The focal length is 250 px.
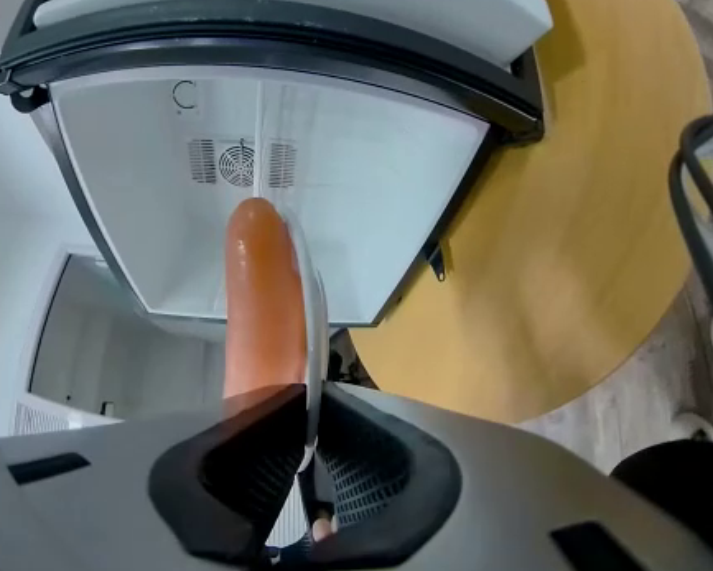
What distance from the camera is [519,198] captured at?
22.5cm

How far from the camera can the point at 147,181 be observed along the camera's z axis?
27.6 cm

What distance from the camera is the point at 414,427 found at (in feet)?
0.250

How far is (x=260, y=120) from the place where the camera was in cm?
32.1

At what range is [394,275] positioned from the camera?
1.228 ft

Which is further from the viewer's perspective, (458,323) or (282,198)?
(282,198)

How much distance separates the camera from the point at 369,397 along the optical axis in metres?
0.098

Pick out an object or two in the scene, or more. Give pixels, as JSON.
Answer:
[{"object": "sausage", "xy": [262, 298]}, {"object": "plate", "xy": [308, 298]}]

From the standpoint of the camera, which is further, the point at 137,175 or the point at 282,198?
the point at 282,198

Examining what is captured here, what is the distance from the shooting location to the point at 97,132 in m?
0.149

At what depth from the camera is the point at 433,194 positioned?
0.280 meters

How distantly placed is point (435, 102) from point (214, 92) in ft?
1.050

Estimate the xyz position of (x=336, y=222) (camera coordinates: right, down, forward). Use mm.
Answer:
(-41, -136, 530)

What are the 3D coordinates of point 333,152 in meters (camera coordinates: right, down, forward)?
(-0.036, -0.235, 0.401)

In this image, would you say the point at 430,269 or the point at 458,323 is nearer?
the point at 458,323

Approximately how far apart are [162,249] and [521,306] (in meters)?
0.529

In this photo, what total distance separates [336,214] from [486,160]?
0.335 meters

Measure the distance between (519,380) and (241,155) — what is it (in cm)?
49.7
